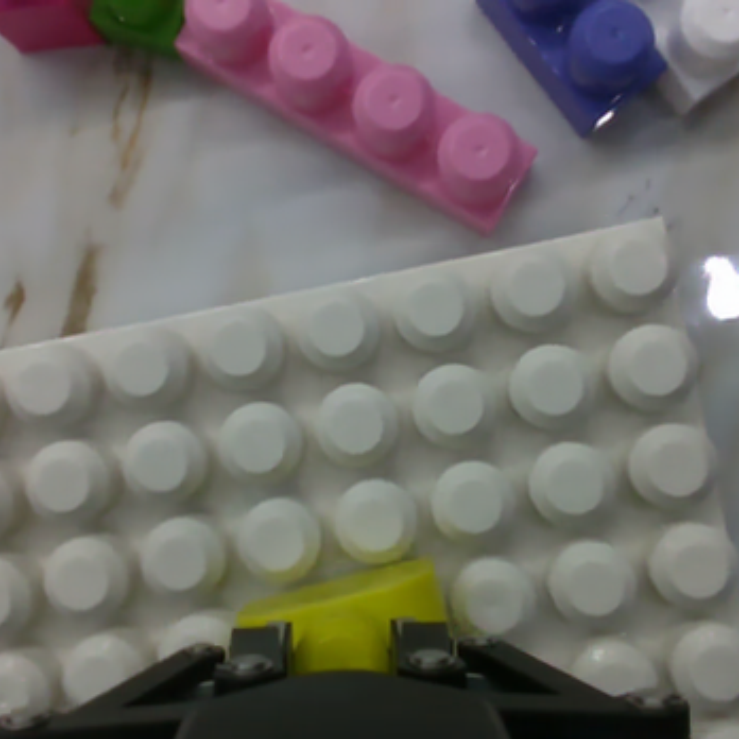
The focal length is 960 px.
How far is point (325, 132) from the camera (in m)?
0.33
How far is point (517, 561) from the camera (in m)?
0.31
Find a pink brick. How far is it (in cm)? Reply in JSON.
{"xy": [447, 149], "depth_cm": 30.5}
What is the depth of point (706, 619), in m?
0.30
